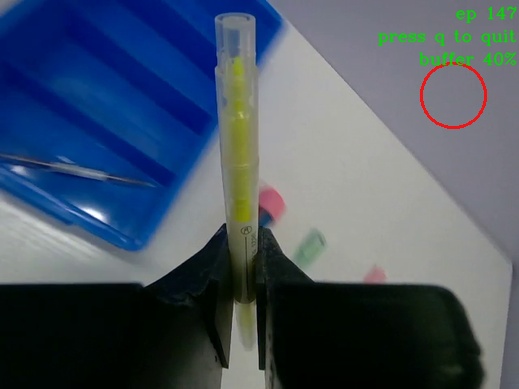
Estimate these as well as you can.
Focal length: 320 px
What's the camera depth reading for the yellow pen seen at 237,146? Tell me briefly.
The camera is separated from the yellow pen seen at 237,146 by 8.6 cm.
